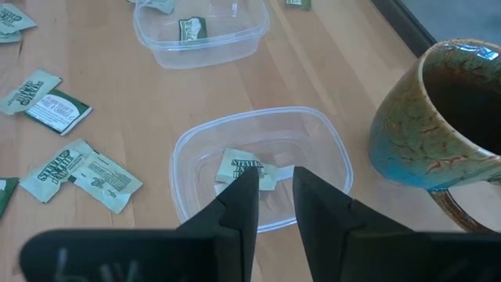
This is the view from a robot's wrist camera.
To line the small green-white packet near (58, 110) up horizontally with the green packet near (192, 26) in the image, which way should it not slide, left or right?
Answer:
left
Packing a shelf left to right in the order shown in the photo, does the green packet near (192, 26) go in before or after the small green-white packet near (58, 110)?
Answer:
after
